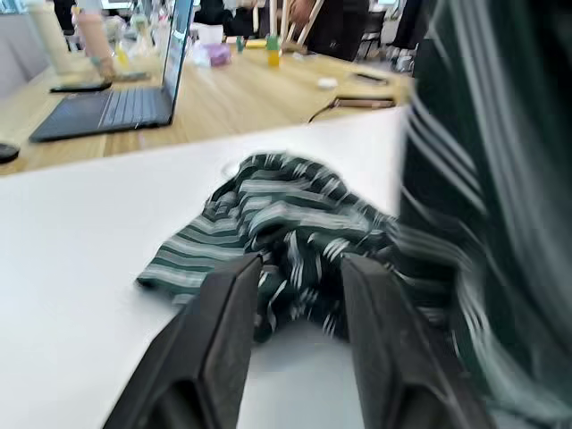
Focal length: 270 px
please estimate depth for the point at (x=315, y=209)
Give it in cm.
The camera is 18.7 centimetres from the point at (x=315, y=209).

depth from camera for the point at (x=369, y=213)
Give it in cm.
18.7 centimetres.

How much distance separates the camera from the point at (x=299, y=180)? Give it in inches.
Maybe 8.4 inches.

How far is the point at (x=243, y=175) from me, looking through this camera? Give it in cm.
Roughly 23.0 centimetres from the viewpoint.

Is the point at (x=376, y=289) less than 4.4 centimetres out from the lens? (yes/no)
no

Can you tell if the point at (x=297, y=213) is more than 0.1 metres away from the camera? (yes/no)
yes

